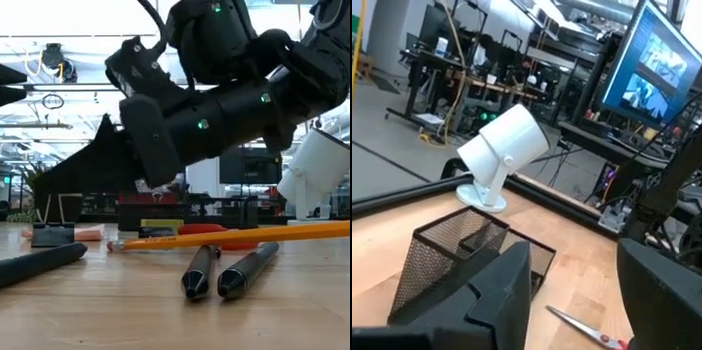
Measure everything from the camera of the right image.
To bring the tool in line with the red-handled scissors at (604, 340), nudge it right.
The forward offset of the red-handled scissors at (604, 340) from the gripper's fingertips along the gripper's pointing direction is twenty-two centimetres.
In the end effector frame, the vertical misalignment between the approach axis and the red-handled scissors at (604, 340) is twenty-four centimetres down.
